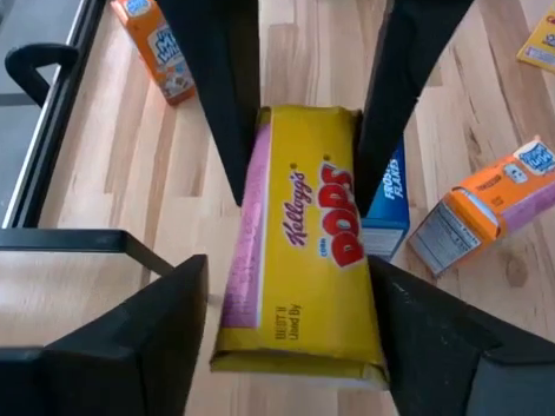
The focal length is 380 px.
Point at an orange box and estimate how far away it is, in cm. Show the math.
Position in the image: (499, 199)
Edges: (475, 173), (510, 232)
Size in pixels = sqrt((510 - 475)^2 + (232 - 173)^2) = 69 px
True size: about 4.1 cm
Distance = focal length * true size / size in pixels = 380 * 4.1 / 69 = 22.6 cm
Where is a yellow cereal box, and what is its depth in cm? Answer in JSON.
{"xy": [299, 329], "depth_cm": 8.0}
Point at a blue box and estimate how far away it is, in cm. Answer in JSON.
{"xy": [385, 223], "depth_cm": 23.7}
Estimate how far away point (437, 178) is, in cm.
37.4
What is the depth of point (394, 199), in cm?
23.9
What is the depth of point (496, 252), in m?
0.337
